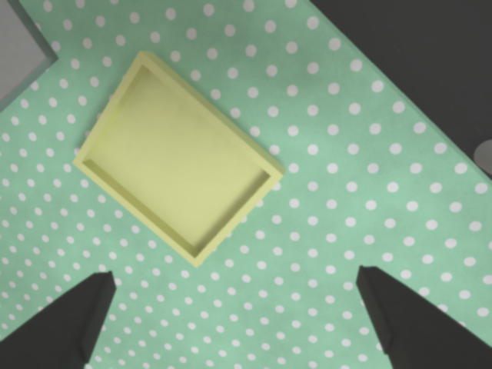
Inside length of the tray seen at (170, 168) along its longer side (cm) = 8.3 cm
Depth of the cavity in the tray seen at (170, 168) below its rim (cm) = 0.8 cm
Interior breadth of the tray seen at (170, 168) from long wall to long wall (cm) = 6.7 cm
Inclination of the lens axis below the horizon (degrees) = 68 degrees
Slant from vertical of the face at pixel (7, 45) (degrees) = 90 degrees
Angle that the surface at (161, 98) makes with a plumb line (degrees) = 90 degrees
